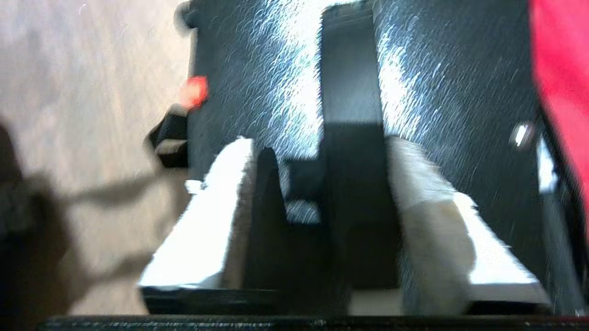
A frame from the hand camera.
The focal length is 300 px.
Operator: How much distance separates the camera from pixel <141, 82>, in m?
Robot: About 0.349 m
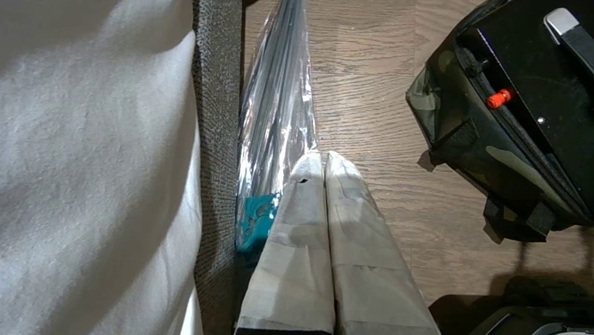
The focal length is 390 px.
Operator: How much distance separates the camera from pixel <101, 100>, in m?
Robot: About 0.147 m
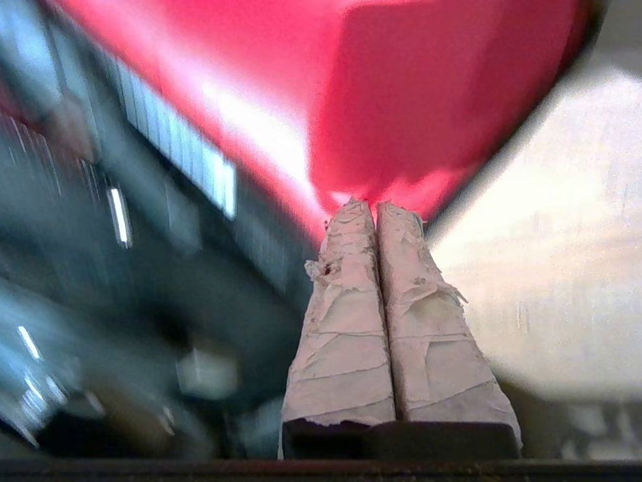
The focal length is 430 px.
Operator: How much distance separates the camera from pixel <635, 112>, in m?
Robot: About 0.252 m
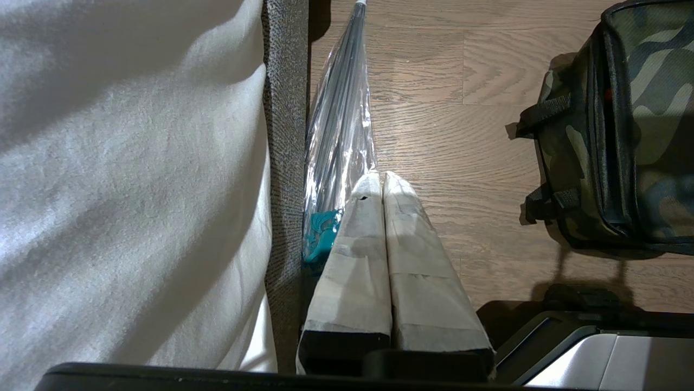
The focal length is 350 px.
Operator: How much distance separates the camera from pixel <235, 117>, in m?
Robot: About 0.204 m
